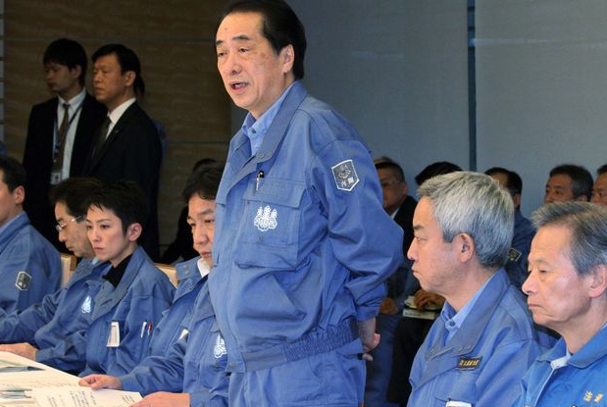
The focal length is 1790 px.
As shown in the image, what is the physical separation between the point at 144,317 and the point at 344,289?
193 cm

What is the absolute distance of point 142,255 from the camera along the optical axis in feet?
19.8

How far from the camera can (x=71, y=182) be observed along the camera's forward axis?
22.5 feet

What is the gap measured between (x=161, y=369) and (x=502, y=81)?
14.9 ft

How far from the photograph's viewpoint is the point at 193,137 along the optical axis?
514 inches

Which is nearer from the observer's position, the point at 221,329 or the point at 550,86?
the point at 221,329

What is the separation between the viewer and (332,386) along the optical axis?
12.4ft

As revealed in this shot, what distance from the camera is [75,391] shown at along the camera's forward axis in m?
4.49

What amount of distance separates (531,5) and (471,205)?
17.0 feet

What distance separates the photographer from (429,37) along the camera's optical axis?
32.5 feet

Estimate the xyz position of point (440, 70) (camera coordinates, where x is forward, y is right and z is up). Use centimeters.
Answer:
(975, 75, 73)

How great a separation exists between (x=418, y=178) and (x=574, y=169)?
116cm

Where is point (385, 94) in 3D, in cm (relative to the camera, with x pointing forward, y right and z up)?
(1051, 48, 64)

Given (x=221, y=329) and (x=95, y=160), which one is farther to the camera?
(x=95, y=160)

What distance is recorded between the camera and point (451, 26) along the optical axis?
9.63 metres

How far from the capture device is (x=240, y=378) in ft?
12.7

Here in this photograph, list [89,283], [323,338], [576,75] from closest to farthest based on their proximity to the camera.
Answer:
[323,338]
[89,283]
[576,75]

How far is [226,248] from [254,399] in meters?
0.37

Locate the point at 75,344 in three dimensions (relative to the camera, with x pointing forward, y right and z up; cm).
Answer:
(606, -77, -48)

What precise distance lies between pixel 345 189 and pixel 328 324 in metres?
0.29

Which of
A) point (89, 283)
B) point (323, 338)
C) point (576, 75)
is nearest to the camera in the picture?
point (323, 338)

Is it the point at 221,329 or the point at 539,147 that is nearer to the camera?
the point at 221,329

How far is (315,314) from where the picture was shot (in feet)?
12.4
